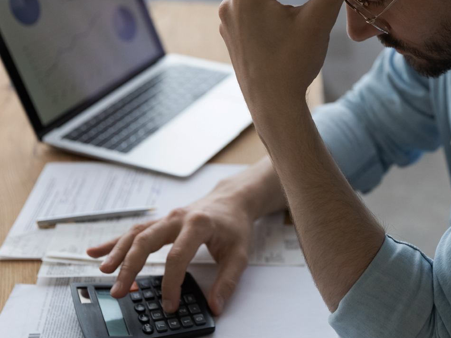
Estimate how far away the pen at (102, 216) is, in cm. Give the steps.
Edges: (36, 224), (154, 208)
True size across the view ≈ 18.3 cm
Size in pixels = √((154 - 36)² + (224 - 208)²) = 119 px
Focal length ≈ 570 px
Depth = focal length × true size / size in pixels = 570 × 18.3 / 119 = 87.7 cm
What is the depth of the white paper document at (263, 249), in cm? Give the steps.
Edges: (45, 251), (297, 239)
True size across the view ≈ 37.3 cm
Size in pixels = √((297 - 45)² + (251 - 239)²) = 252 px
Depth = focal length × true size / size in pixels = 570 × 37.3 / 252 = 84.4 cm
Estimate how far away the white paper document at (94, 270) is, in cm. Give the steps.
Edges: (39, 269), (164, 269)
True size across the view ≈ 17.1 cm
Size in pixels = 164 - 39 = 125 px
Depth = focal length × true size / size in pixels = 570 × 17.1 / 125 = 78.0 cm
